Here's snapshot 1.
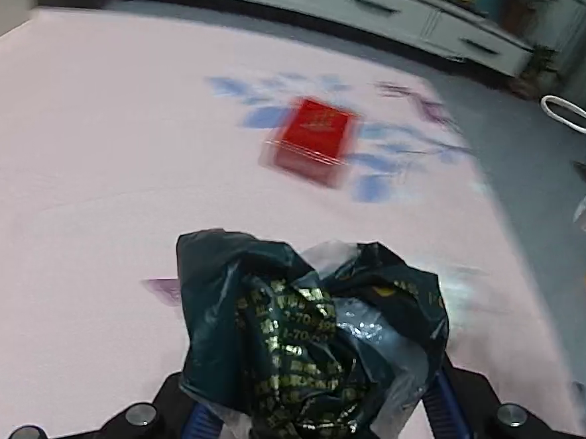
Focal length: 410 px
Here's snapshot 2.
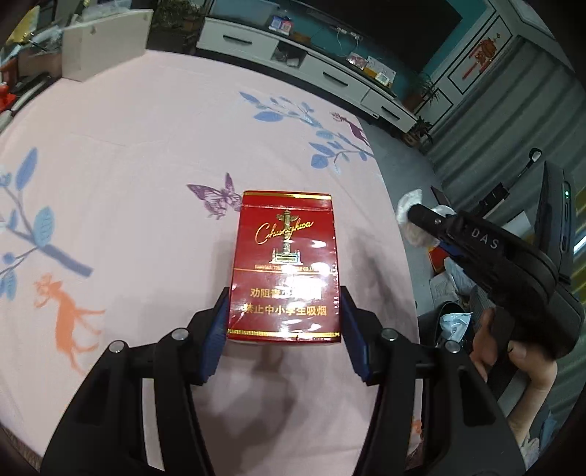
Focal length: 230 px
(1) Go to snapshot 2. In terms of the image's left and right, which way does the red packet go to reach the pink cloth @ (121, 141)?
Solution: Left
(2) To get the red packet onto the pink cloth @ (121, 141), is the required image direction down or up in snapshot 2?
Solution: Up
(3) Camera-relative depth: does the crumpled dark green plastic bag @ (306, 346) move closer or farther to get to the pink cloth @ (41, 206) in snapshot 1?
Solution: Farther
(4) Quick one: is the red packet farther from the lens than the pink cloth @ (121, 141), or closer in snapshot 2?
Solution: Closer
